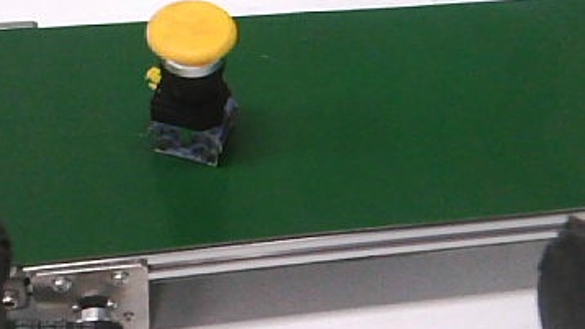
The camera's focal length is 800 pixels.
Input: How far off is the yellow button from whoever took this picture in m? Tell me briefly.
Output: The depth is 0.339 m.
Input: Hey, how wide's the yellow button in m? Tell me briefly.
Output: roughly 0.037 m
